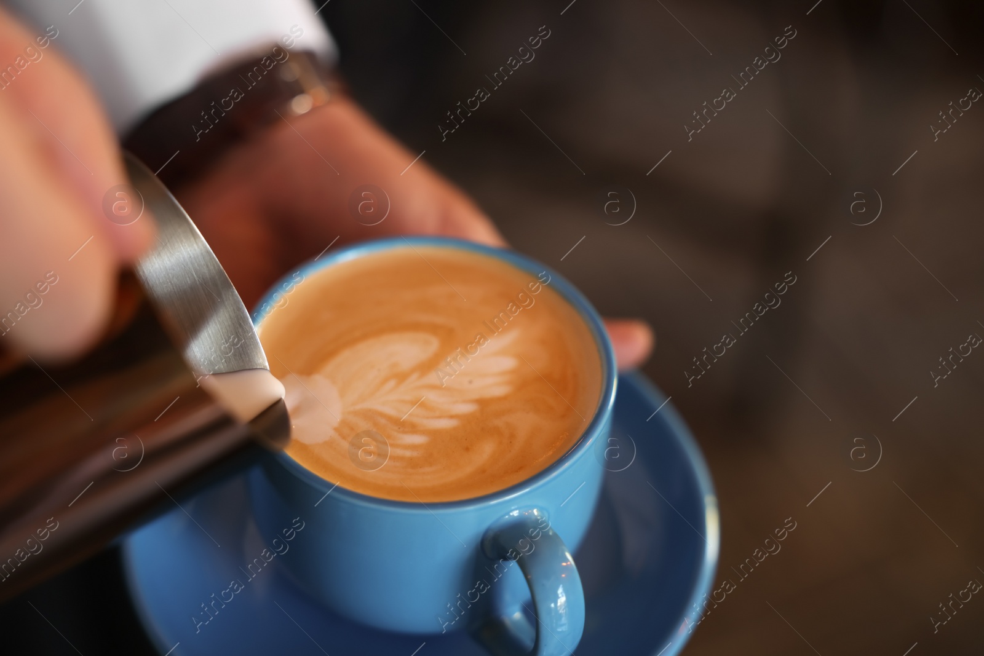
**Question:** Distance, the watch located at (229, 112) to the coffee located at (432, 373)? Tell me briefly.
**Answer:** About 134 mm, straight-line.

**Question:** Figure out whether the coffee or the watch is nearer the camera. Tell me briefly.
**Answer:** The coffee, I think.

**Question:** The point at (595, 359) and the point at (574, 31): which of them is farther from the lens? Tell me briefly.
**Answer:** The more distant is the point at (574, 31).

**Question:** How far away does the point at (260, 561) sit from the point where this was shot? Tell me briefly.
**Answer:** Somewhere near 234 mm.

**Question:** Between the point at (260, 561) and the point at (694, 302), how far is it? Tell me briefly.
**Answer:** Around 185 mm.

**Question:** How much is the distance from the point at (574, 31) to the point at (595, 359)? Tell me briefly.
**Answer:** Close to 253 mm.

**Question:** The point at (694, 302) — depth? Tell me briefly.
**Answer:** Roughly 357 mm from the viewpoint.

